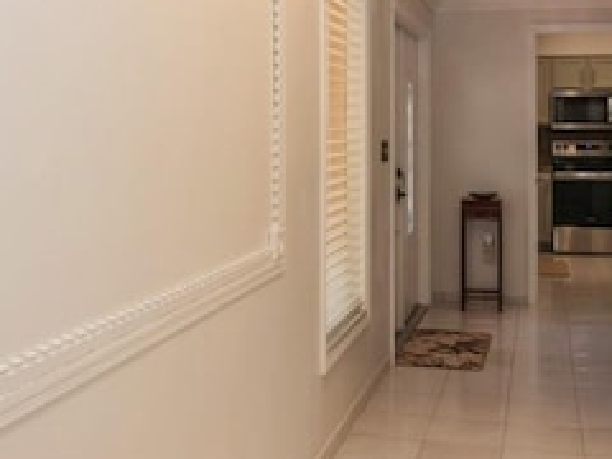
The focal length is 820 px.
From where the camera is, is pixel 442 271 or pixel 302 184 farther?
pixel 442 271

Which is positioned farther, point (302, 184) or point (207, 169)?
point (302, 184)

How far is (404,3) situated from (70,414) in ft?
13.3

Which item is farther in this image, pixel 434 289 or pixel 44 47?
pixel 434 289

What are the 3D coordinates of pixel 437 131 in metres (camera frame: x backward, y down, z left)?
(-6.55, -0.80, -1.06)

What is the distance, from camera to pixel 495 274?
21.3 ft

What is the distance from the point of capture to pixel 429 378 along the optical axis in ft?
15.3

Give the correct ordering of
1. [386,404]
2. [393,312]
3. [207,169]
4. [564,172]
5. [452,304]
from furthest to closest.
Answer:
[564,172], [452,304], [393,312], [386,404], [207,169]

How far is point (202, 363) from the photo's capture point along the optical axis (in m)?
2.18

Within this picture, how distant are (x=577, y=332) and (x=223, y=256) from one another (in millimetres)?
4075

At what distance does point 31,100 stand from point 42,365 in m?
0.45

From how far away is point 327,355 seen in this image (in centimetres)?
342

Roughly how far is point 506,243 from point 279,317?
13.5 feet

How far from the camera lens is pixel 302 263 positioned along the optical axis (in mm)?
3023

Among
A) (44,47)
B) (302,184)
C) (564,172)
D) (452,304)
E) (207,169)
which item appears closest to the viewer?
(44,47)

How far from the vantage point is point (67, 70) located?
1.48m

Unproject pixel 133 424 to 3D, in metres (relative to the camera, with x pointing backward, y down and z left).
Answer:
(-1.82, 0.41, 0.36)

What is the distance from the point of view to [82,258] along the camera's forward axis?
1574 mm

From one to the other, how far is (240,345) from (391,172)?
103 inches

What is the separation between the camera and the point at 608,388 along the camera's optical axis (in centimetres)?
448

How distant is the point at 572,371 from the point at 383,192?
1.51 m

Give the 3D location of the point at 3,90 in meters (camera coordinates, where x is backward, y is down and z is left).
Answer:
(-1.32, -0.22, 0.48)

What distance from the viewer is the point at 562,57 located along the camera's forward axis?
9322 mm
